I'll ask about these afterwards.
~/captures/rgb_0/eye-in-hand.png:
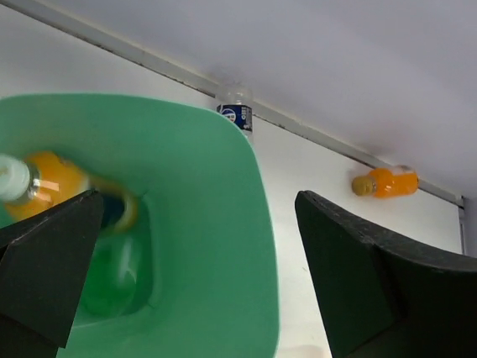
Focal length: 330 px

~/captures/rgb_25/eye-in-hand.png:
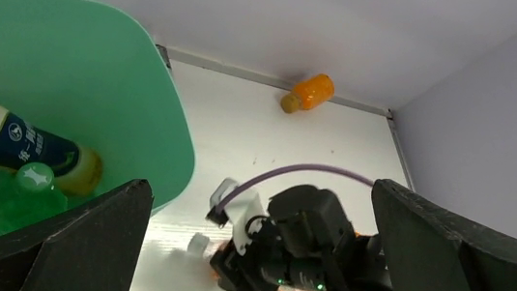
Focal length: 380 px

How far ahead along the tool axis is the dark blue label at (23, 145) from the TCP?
About 15.3 cm
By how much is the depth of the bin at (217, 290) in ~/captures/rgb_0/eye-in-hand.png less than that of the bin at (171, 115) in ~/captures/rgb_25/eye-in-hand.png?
6.7 cm
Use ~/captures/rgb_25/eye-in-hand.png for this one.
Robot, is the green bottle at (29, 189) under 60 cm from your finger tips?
Yes
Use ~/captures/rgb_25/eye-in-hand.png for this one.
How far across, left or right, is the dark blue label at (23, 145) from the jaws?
Left by 24.3 cm
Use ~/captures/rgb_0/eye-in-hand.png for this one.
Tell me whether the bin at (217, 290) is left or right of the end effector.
Right
